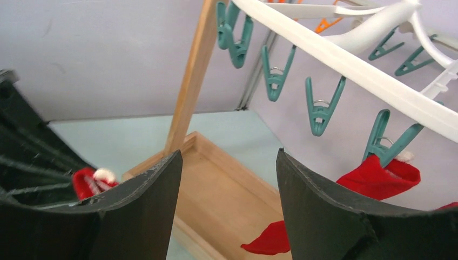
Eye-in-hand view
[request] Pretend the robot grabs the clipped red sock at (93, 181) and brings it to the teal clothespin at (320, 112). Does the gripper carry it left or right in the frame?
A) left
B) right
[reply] B
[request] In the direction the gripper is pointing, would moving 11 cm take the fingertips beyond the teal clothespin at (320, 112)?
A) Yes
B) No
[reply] A
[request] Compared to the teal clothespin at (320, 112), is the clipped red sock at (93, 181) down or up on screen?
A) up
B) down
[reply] B
